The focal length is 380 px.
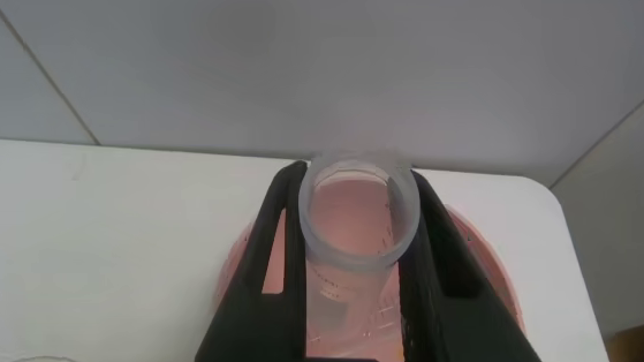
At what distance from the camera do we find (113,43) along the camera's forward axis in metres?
0.23

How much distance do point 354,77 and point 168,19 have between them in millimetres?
114

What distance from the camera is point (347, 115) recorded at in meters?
0.27

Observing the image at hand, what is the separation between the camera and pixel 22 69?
0.812 ft

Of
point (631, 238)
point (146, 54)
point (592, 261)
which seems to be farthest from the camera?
point (592, 261)

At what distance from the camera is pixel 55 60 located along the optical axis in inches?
9.47

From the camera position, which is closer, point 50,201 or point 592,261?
point 50,201

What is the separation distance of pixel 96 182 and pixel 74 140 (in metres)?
0.05

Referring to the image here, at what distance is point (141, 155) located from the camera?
0.31 m

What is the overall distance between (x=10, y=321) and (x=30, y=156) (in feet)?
0.45

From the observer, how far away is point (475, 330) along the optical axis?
0.07 metres

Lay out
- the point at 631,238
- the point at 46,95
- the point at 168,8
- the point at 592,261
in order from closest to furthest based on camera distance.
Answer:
the point at 168,8
the point at 46,95
the point at 631,238
the point at 592,261

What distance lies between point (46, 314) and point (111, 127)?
141mm

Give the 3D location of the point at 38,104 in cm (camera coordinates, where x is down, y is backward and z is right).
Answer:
(-5.7, -27.6, -21.1)

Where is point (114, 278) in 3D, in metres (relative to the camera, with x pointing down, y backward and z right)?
(0.067, -0.253, -0.143)

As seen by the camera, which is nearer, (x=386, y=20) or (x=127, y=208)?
(x=386, y=20)

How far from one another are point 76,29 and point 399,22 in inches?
7.39

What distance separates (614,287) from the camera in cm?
51.5

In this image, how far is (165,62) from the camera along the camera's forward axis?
23.8cm

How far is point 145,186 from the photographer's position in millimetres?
294

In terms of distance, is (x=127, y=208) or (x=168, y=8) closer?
(x=168, y=8)

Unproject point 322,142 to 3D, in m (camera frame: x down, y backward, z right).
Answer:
(-0.030, -0.298, 0.000)

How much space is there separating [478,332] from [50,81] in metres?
0.30
